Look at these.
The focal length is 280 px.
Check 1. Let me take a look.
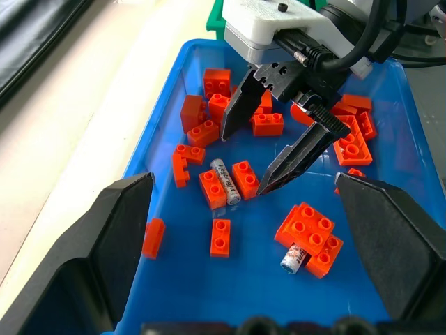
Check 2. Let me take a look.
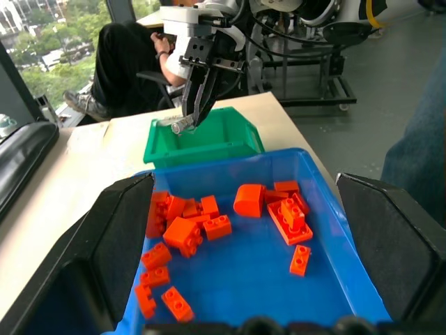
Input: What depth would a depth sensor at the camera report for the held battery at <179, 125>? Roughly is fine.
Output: Close to 0.30 m.
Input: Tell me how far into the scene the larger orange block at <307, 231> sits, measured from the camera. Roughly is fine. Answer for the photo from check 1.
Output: Somewhere near 0.21 m.
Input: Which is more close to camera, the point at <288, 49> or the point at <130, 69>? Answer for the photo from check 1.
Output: The point at <288, 49>, I think.
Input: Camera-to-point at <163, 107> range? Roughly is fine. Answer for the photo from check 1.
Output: 0.24 m or so.
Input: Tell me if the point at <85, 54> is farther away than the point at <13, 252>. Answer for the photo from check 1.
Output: yep
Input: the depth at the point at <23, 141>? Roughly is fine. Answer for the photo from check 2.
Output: It's roughly 0.52 m from the lens.
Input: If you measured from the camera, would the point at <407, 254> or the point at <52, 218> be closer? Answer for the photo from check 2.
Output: The point at <407, 254>, I think.
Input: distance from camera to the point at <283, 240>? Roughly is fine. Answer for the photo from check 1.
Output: 0.22 m from the camera.
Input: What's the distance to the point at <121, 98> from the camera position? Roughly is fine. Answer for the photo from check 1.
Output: That's 0.33 m.
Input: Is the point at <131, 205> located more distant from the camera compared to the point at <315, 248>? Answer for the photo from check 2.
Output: nope
